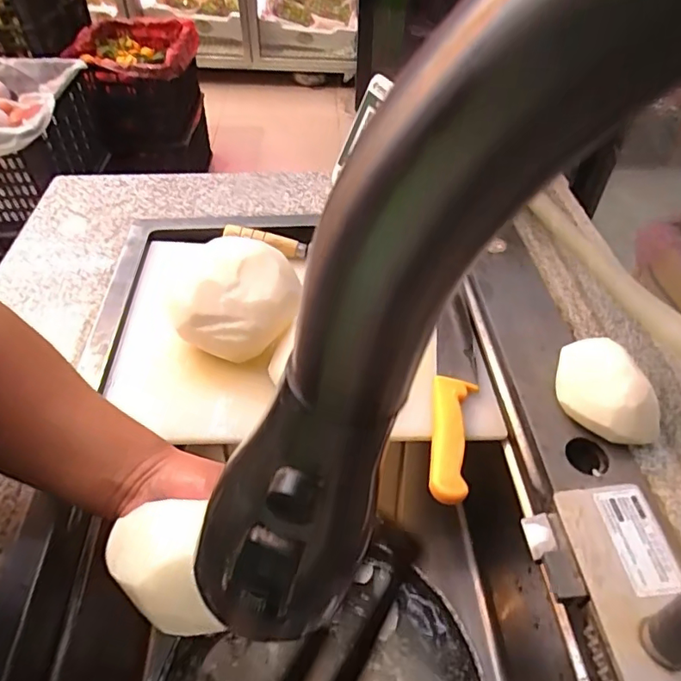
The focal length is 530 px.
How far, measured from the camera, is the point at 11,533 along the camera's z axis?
0.392 meters

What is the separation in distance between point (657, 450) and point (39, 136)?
57.78 inches

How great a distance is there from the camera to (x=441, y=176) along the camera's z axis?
0.082 meters

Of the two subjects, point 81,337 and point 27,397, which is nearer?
point 27,397

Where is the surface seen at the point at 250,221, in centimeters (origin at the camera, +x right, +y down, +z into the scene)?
(-10.9, -14.7, 64.1)

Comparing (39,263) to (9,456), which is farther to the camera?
(39,263)

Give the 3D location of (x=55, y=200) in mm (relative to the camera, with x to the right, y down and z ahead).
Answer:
(-358, -178, 671)

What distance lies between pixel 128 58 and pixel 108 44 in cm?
29.4

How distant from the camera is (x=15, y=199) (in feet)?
4.612

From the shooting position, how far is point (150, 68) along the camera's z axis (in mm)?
1675

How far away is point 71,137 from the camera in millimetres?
1603

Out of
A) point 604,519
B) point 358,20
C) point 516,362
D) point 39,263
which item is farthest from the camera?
point 358,20

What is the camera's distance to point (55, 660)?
0.395 meters

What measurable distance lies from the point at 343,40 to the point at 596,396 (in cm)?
230.0

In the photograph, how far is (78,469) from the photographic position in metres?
0.360

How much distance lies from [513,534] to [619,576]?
0.963ft

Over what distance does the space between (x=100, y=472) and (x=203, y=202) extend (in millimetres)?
405

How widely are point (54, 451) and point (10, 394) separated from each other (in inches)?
1.79

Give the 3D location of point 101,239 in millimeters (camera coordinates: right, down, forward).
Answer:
(-278, -119, 621)

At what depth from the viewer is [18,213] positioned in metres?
1.425

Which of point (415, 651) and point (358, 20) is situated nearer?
point (415, 651)

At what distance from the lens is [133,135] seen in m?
1.740

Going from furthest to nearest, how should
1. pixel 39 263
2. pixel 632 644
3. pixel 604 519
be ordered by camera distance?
pixel 39 263
pixel 604 519
pixel 632 644
